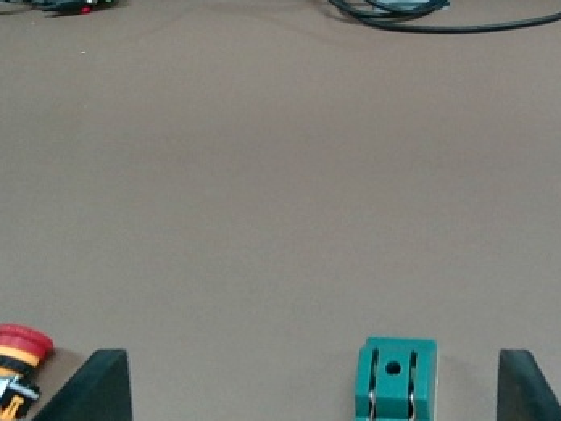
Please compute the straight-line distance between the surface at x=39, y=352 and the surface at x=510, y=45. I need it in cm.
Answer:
Roughly 45.5 cm.
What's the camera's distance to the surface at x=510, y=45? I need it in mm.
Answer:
Roughly 547 mm.
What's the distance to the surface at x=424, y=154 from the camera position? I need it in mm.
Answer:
Roughly 496 mm.
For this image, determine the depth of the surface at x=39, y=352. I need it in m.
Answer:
Roughly 0.453 m.
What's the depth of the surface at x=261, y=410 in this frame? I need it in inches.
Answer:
Roughly 16.0 in.
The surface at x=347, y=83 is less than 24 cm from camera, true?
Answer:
No.
